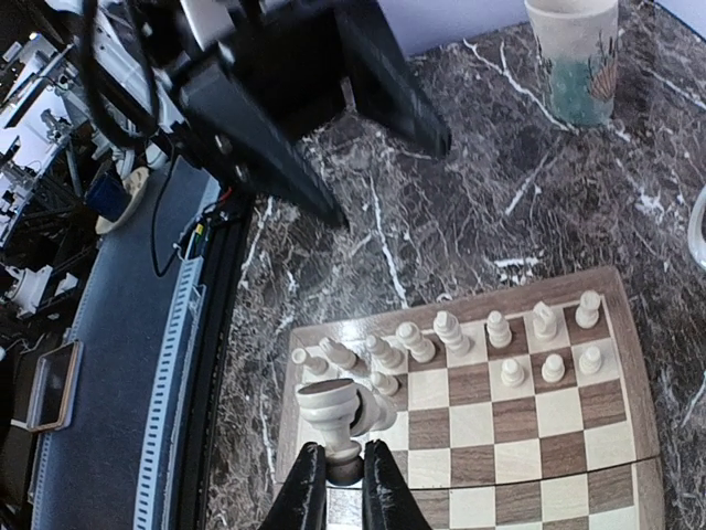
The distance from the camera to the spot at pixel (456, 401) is 10 in.
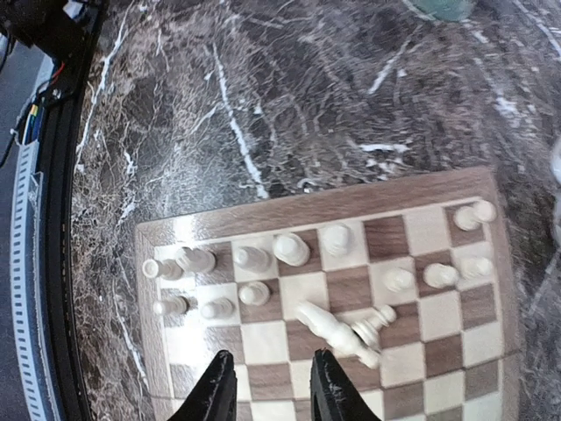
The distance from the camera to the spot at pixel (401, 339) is 7 in.
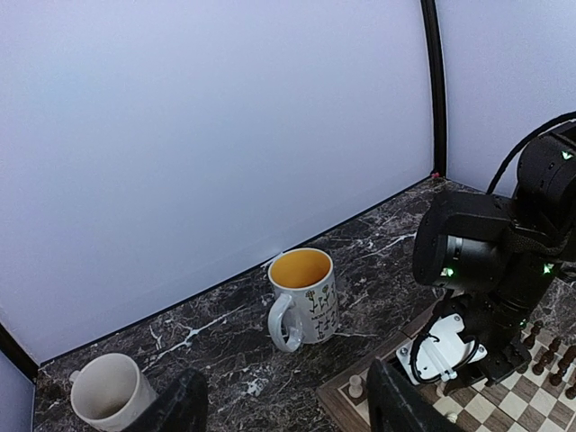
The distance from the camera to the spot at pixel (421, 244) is 9 in.
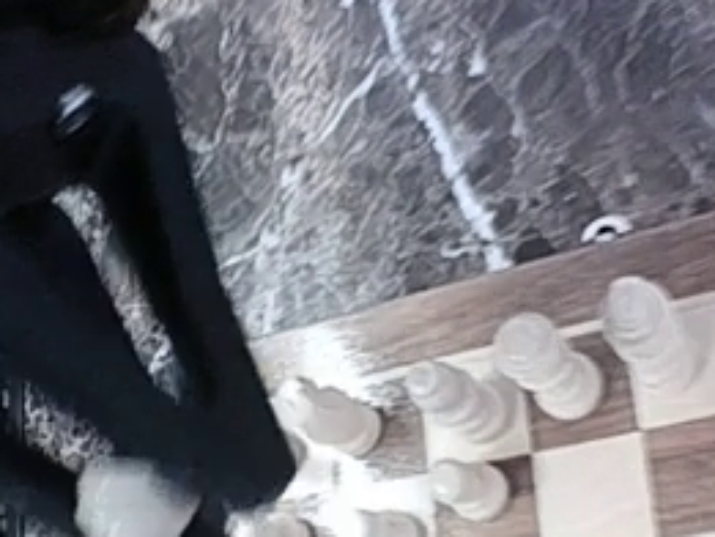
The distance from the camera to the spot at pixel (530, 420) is 10 in.
